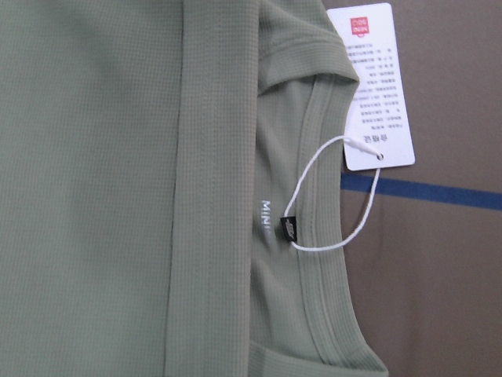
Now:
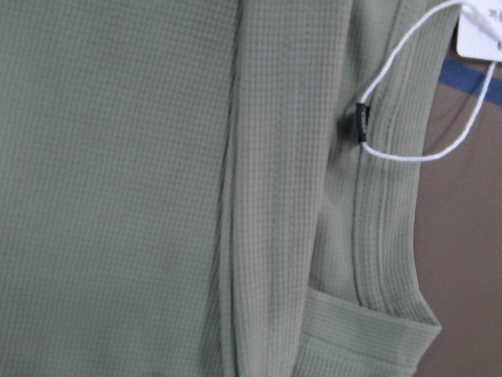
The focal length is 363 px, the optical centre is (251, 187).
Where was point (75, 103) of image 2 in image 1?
[105, 251]
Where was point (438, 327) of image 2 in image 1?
[386, 372]
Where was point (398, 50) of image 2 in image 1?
[303, 177]
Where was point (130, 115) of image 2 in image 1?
[139, 252]
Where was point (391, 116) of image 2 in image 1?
[311, 220]
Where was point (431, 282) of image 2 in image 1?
[378, 336]
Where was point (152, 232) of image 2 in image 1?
[161, 329]
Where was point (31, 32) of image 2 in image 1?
[77, 214]
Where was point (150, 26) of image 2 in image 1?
[145, 196]
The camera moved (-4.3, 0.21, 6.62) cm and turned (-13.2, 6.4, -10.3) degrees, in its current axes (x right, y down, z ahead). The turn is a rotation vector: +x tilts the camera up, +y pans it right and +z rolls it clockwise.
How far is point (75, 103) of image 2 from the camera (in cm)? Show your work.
In image 1: (105, 251)
Lens distortion: small
Without the rotation = (105, 251) rotated by (13.2, -6.4, 10.3) degrees = (54, 136)
Disparity in y = 136 - 103 = 33 px
Pixels from centre = 136 - 187 = -51 px
Depth = (focal length · move down - pixels from centre · move ahead) / disparity = (363 · 0.21 - (-51) · 6.62) / 33 = (76.23 - (-337.62)) / 33 = 413.85 / 33 = 12.5 cm
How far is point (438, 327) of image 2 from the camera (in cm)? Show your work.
In image 1: (386, 372)
Lens distortion: small
Without the rotation = (386, 372) rotated by (13.2, -6.4, 10.3) degrees = (308, 288)
Disparity in x = 308 - 438 = -130 px
Pixels from centre = 308 - 251 = 57 px
Depth = (focal length · move right - pixels from centre · move ahead) / disparity = (363 · (-4.3) - 57 · 6.62) / (-130) = (-1560.9 - 377.34) / (-130) = -1938.24 / (-130) = 14.9 cm
